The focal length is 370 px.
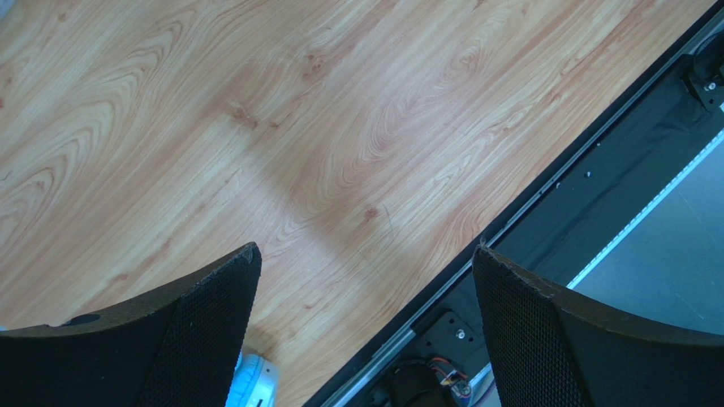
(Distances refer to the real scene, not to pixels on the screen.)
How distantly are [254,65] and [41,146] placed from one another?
21.3cm

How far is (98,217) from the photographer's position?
36.5 centimetres

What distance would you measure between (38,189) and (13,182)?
0.021 meters

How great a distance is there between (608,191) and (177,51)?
52.4 cm

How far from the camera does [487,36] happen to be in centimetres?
40.2

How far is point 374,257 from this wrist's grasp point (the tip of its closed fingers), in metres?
0.283

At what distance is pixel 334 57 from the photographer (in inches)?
14.82

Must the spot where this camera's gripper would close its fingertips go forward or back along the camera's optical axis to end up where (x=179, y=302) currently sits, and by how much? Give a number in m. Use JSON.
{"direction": "back", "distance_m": 0.063}

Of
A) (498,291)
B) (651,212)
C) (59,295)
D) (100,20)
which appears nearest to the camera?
(498,291)

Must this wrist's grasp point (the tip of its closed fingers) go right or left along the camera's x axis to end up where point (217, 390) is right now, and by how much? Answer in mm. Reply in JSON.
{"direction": "left", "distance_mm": 43}

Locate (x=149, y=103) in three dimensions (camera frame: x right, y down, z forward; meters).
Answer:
(-0.211, -0.100, 0.353)

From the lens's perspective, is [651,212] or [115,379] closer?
[115,379]

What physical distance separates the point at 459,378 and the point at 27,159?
20.93 inches

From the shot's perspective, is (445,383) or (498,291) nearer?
(498,291)

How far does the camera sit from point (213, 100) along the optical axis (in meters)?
0.363

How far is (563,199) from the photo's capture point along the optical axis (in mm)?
460

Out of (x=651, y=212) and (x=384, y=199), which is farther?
(x=651, y=212)

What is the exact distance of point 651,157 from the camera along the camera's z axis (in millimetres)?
470

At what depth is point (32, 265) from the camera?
0.361m

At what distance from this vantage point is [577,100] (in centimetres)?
43.9

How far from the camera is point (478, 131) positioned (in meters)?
0.423

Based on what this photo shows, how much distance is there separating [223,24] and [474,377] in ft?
1.669

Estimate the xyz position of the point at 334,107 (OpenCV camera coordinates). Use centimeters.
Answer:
(-3.5, -10.5, 38.6)

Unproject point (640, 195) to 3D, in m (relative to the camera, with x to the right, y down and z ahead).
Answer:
(0.359, -0.016, 0.478)

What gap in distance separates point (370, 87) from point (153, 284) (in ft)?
1.021

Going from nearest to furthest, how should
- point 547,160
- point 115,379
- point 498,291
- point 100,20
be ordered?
point 115,379
point 498,291
point 100,20
point 547,160

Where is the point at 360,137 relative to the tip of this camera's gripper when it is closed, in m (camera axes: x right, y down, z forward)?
(-0.007, -0.094, 0.249)
